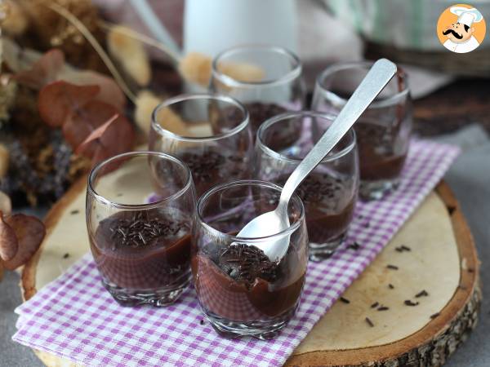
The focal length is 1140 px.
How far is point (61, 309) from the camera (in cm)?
61.6
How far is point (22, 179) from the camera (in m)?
0.733
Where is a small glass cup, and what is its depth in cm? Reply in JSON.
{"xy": [242, 260], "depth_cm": 56.1}
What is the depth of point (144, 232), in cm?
59.1
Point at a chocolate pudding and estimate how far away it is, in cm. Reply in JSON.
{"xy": [246, 282], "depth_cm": 56.1}
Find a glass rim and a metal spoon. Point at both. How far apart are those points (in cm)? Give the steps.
Glass rim: at (142, 205), depth ≈ 58.5 cm
Metal spoon: at (315, 158), depth ≈ 60.7 cm
Offset across the image ≈ 9.4 cm
Depth offset = 60.7 − 58.5 = 2.2 cm
Distance = √(offset across the image² + depth offset²) = √(9.4² + 2.2²) = 9.7 cm
